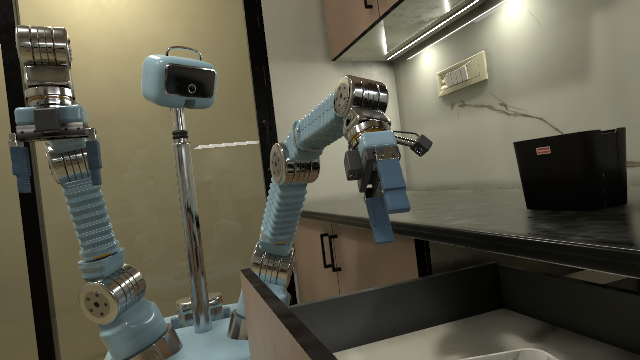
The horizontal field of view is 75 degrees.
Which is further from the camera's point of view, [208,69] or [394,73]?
[394,73]

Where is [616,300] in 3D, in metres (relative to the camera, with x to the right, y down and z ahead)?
(0.423, 0.172, 0.594)

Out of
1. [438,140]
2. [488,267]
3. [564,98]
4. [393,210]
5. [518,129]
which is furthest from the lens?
[438,140]

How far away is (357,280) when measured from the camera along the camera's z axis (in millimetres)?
1145

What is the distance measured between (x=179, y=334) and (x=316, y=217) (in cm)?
53.0

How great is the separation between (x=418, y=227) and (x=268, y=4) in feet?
4.532

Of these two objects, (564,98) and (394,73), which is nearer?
(564,98)

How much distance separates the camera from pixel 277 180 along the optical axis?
3.117 feet

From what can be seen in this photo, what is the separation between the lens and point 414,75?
5.953ft

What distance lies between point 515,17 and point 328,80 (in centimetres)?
82.0

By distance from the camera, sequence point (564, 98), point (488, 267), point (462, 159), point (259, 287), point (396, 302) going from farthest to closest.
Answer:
point (462, 159) → point (564, 98) → point (488, 267) → point (396, 302) → point (259, 287)

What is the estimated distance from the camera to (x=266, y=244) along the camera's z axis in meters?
1.088

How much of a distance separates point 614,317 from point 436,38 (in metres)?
1.286

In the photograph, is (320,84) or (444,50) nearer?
(444,50)

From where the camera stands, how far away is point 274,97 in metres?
1.785

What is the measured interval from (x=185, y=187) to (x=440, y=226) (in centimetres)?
73.6

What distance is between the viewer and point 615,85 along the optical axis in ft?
3.299

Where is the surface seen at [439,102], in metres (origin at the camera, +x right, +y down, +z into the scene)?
(0.479, -0.311, 1.668)

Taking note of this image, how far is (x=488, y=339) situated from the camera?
680 mm

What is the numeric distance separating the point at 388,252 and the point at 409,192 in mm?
922

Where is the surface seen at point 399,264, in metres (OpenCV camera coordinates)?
(0.173, 0.184, 0.906)

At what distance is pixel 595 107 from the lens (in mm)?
1059

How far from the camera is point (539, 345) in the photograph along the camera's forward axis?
637 millimetres
